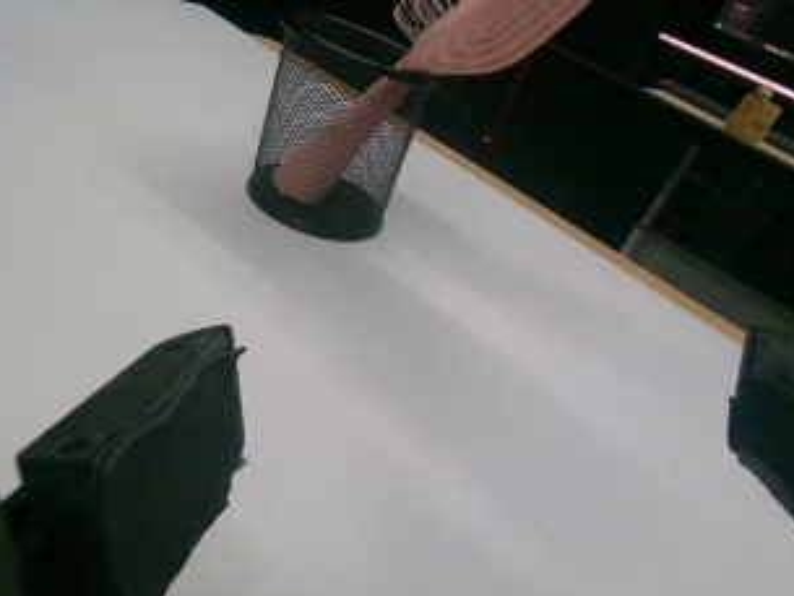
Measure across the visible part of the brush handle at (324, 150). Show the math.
Physical size ≈ 8.3 cm
Opposite edges: (288, 195), (384, 78)
Size in the image = √((384 - 288)² + (195 - 78)²) = 151 px
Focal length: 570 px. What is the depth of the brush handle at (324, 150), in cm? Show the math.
Depth = focal length · physical size / size in the image = 570 · 8.3 / 151 = 31.3 cm
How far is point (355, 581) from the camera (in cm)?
16.7
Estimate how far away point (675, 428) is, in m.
0.300
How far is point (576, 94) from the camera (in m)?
1.812
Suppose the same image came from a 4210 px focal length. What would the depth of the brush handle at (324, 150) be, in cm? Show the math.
Depth = focal length · physical size / size in the image = 4210 · 8.3 / 151 = 231.4 cm
